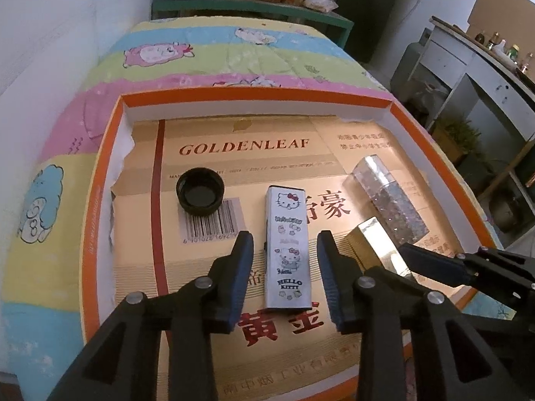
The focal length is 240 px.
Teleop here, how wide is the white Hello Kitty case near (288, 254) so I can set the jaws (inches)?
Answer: 1.0 inches
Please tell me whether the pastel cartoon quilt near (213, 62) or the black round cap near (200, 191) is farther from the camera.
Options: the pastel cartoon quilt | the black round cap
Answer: the pastel cartoon quilt
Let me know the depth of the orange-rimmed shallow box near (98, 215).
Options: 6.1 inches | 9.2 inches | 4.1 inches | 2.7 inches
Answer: 4.1 inches
